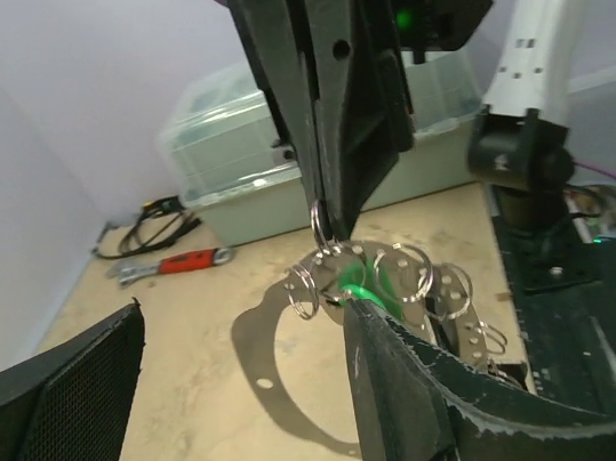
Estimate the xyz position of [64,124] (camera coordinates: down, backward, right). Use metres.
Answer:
(-0.200, -0.896, -0.461)

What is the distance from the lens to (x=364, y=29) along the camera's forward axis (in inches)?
8.69

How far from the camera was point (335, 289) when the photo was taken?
0.194 metres

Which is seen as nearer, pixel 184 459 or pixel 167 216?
pixel 184 459

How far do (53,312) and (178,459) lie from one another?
46.4 cm

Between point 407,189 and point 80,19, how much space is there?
22.91 inches

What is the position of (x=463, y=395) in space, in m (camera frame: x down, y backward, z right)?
(0.027, -0.083, 0.026)

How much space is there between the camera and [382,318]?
12.8 cm

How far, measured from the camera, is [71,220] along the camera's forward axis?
943mm

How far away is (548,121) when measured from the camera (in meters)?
0.448

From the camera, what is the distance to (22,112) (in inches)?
34.74

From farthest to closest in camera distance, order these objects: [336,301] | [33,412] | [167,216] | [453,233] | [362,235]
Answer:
[167,216] > [362,235] > [453,233] > [336,301] > [33,412]

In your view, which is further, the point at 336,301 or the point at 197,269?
the point at 197,269

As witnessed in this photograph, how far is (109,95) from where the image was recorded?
84.8cm

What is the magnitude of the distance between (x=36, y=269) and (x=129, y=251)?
0.541 ft

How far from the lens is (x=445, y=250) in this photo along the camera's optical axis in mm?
600

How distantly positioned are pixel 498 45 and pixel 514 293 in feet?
1.327

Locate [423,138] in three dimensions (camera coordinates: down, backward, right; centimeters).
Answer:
(-11.2, -60.6, 13.9)

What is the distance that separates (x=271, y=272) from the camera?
0.690 meters

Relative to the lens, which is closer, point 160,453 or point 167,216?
point 160,453

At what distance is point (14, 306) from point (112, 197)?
306 mm

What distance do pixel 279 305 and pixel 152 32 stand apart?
0.481 m

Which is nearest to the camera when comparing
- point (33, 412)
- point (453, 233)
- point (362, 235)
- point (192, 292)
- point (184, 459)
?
point (33, 412)
